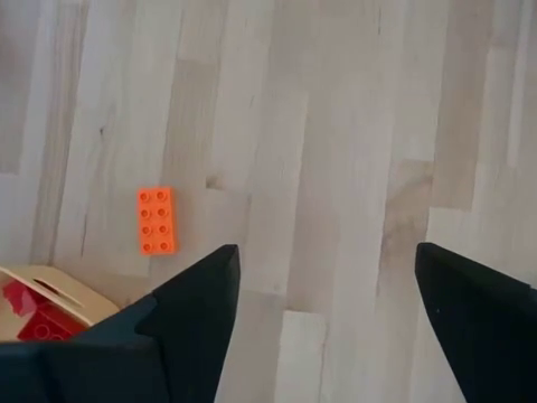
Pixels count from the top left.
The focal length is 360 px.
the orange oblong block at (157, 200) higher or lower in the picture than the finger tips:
higher
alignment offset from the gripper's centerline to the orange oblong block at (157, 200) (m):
left: 0.141, down: 0.066
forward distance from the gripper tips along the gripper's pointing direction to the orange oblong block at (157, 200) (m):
0.232
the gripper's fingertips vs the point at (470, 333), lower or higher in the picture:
higher
